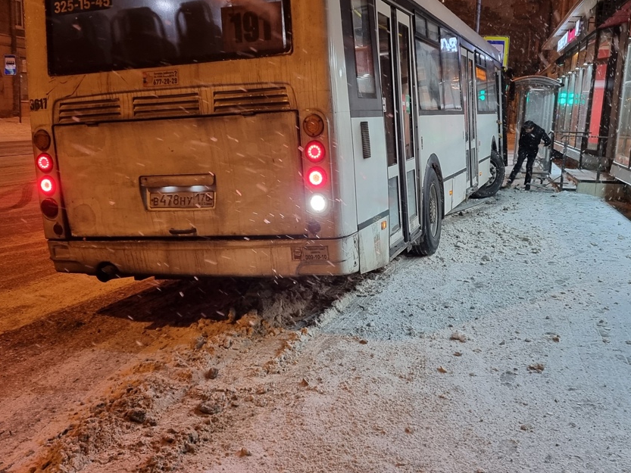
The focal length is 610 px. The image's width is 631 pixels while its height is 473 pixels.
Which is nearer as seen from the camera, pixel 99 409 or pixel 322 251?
pixel 99 409

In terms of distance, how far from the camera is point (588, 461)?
316cm

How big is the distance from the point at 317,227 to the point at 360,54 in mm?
1597

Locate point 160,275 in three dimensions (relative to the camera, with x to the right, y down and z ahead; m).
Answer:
(-1.26, 0.31, 5.07)

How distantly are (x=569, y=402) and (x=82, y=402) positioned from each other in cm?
302

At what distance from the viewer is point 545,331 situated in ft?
16.2

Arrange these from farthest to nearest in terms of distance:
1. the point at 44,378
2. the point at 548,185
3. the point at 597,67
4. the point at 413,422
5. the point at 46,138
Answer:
the point at 597,67 → the point at 548,185 → the point at 46,138 → the point at 44,378 → the point at 413,422

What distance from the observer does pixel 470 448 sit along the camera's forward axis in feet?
10.8

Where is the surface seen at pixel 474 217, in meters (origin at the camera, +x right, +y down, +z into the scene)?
(2.68, -0.32, 10.16)

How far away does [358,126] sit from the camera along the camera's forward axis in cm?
493

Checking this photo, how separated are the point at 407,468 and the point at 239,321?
7.55 feet

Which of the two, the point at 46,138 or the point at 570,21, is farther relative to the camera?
the point at 570,21

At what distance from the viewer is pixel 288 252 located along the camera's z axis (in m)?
4.71

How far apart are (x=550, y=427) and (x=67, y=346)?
11.6 ft

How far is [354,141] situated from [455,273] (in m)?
2.47

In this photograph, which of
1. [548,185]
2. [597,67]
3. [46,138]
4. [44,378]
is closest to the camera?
[44,378]

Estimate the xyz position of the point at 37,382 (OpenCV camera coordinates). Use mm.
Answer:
(-1857, 973, 4246)

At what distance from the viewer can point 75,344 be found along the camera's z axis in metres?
4.89

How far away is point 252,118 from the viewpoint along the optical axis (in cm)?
459

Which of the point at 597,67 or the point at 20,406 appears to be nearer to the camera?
the point at 20,406

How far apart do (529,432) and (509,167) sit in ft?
56.5

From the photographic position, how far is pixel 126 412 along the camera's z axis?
11.9 ft

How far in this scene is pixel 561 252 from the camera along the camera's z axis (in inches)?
297
